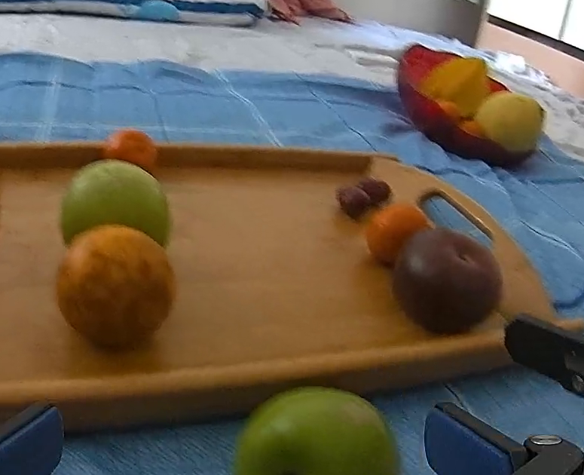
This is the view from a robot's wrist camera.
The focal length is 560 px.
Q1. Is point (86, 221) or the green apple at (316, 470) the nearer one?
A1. green apple at (316, 470)

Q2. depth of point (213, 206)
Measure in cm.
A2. 38.3

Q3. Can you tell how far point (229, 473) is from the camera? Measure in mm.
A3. 204

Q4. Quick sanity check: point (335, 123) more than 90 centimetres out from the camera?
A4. no

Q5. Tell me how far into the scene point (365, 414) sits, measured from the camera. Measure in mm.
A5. 170

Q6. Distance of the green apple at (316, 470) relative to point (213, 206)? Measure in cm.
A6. 25.0

